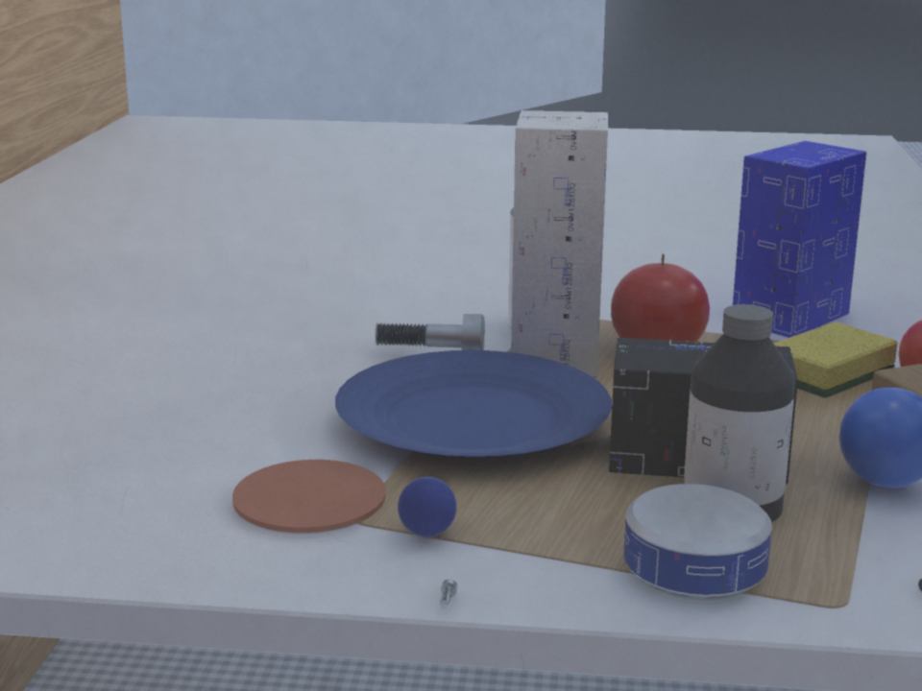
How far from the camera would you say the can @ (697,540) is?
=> about 0.769 metres
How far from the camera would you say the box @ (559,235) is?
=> about 1.061 metres
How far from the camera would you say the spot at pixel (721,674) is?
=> about 0.746 metres
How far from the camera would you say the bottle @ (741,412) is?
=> about 0.832 metres
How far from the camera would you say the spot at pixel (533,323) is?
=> about 1.088 metres
